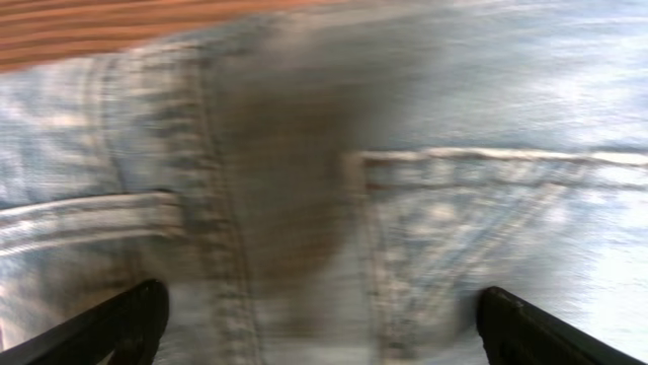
Q1. From the camera, how far is the denim @ (338,163) in mm? Answer in a sentence.
A1. I'd say 99 mm.

Q2. how much do i slide the jaws over and up or down so they're lined up on the denim @ (338,163)
In mm, please. Answer in a sentence.
A2. Adjust 5 mm to the right and 34 mm up.

